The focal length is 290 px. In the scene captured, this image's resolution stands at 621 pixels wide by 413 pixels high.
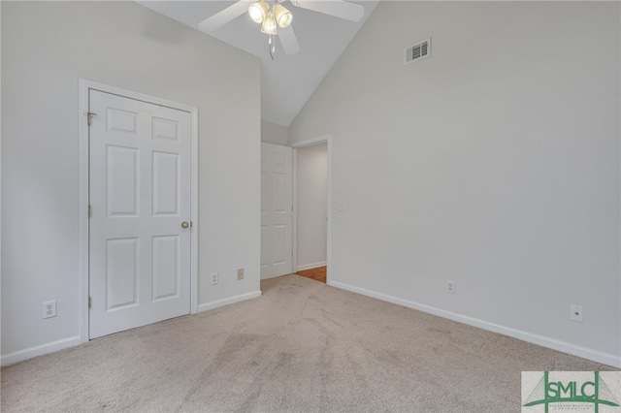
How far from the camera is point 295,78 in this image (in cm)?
373

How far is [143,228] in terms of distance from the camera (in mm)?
2510

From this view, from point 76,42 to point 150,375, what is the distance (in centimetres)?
244

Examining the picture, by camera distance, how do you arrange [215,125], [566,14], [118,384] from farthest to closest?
[215,125] > [566,14] > [118,384]

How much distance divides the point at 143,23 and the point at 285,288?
10.1 feet

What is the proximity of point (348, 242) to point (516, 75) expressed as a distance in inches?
91.7

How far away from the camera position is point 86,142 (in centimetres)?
220

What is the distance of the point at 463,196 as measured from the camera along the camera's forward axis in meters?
2.64

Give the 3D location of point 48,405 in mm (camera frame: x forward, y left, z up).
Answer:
(1538, 1408, -1069)

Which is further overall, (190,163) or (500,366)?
(190,163)

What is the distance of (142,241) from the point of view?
2.51 metres

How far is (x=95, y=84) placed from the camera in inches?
88.0

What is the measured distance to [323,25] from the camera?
3223mm

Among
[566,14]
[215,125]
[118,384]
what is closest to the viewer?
[118,384]

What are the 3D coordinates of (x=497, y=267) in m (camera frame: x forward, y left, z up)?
(2.45, -1.59, -0.52)

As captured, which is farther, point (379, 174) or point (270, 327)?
point (379, 174)

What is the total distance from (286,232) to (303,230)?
362 millimetres

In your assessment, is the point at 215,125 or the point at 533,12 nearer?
the point at 533,12

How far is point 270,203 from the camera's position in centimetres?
414

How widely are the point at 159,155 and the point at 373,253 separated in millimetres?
2454

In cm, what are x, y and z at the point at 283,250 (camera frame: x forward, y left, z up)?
(436, 41, -67)

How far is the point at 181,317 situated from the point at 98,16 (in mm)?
2615

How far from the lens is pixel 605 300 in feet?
6.48
